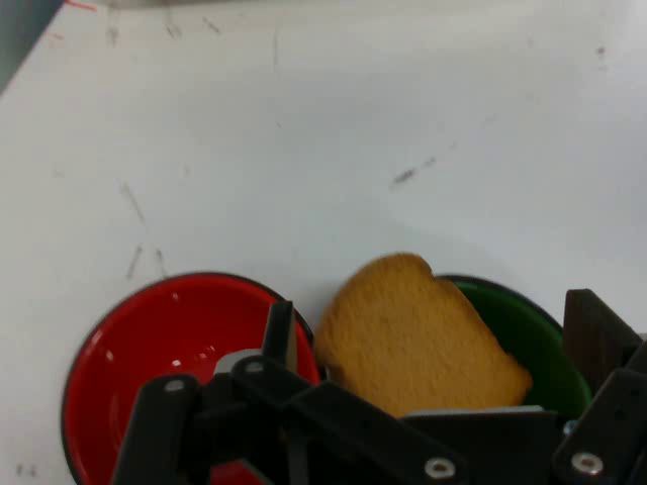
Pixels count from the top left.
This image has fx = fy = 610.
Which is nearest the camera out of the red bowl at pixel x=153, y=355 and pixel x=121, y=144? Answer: the red bowl at pixel x=153, y=355
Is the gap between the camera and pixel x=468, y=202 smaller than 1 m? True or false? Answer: true
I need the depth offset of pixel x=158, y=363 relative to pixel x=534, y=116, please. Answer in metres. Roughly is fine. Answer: -0.10 m
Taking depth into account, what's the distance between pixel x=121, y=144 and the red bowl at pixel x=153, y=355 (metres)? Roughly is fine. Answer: 0.19 m
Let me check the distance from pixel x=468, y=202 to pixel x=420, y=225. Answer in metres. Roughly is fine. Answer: 0.04 m
